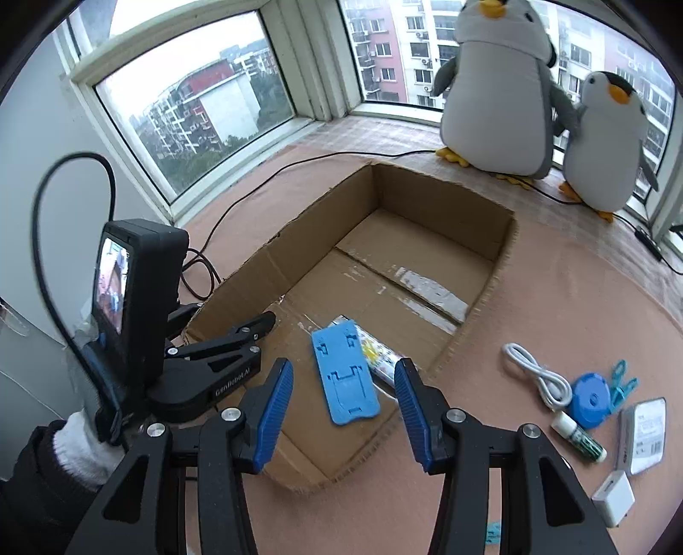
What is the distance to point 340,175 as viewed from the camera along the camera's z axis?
1.191 feet

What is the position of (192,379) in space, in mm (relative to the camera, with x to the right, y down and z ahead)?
(-86, 47, 127)

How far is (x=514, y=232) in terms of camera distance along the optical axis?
17.2cm

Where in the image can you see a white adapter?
[613, 497]

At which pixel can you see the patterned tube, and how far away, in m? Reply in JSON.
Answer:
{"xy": [378, 356], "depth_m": 0.197}

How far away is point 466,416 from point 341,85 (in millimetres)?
626

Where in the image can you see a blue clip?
(623, 384)

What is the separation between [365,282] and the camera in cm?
24.9

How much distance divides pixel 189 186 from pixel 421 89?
19.64 inches

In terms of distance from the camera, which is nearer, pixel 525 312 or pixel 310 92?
pixel 525 312

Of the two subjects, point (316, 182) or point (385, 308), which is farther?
point (316, 182)

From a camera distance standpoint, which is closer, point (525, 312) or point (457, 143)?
point (525, 312)

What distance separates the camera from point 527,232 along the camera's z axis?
0.243 meters

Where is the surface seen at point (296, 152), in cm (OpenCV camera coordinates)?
(-8.8, -27.3, 44.2)

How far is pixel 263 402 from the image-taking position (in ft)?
0.274

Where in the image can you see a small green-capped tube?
(578, 435)

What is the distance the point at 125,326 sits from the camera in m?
0.090

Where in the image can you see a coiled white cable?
(538, 376)

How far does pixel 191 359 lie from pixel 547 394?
262 millimetres

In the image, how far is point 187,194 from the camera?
41.5cm

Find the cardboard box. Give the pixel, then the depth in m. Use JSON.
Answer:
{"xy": [487, 294], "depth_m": 0.151}

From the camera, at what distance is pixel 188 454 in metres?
0.060

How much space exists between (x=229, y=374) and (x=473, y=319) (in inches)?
5.99
